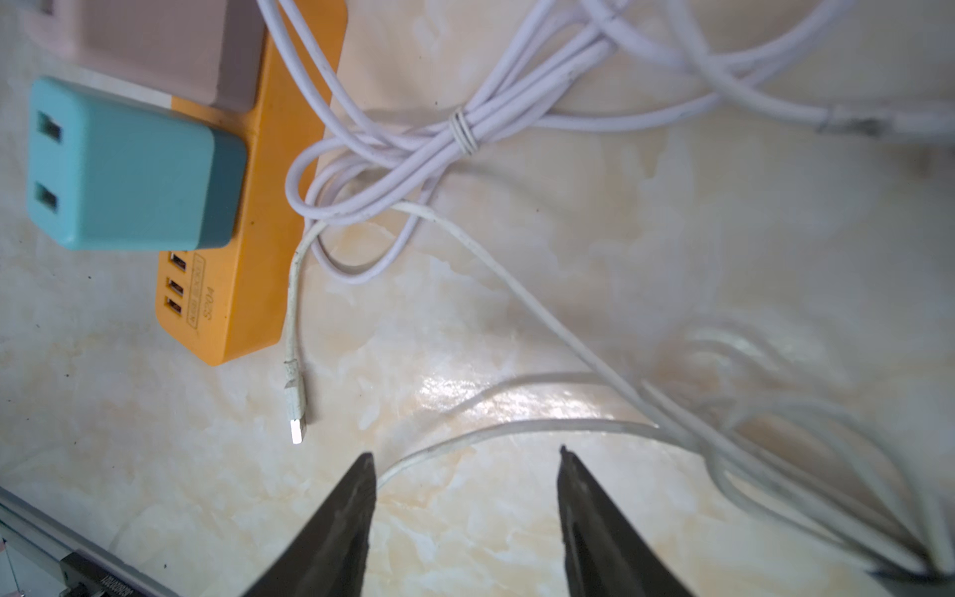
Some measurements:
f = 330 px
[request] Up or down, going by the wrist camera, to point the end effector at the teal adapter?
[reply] up
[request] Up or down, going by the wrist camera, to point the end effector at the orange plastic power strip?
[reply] up
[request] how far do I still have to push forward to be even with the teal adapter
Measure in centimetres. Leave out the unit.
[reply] 3.5
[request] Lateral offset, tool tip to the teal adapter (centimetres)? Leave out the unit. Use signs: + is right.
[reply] -9.6
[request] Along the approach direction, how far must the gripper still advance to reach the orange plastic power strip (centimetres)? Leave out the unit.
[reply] 6.0
